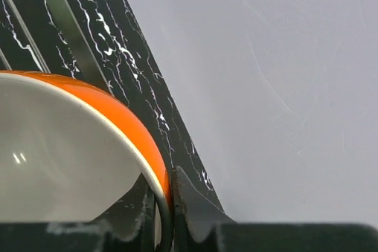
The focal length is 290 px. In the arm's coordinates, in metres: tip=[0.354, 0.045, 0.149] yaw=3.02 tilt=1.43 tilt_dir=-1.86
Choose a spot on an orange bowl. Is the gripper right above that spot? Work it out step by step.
Orange bowl: pixel (25, 147)
Spot straight below the gripper: (26, 214)
Error right in the picture ≈ -0.049 m
Error up in the picture ≈ 0.014 m
Picture right, in the arm's axes = (cos(yaw), sin(yaw)) = (cos(3.02), sin(3.02)) = (-0.993, 0.121)
Picture up, in the arm's axes = (-sin(yaw), cos(yaw)) = (-0.121, -0.993)
Move = error right · picture right + error up · picture up = -0.049 · (-0.993, 0.121) + 0.014 · (-0.121, -0.993) = (0.047, -0.020) m
New position = tip + move = (0.354, 0.045) + (0.047, -0.020) = (0.401, 0.025) m
Distance to move = √(0.047² + (-0.020)²) = 0.051 m
Lined up (within 0.02 m)? 0.051 ≥ 0.02, so no
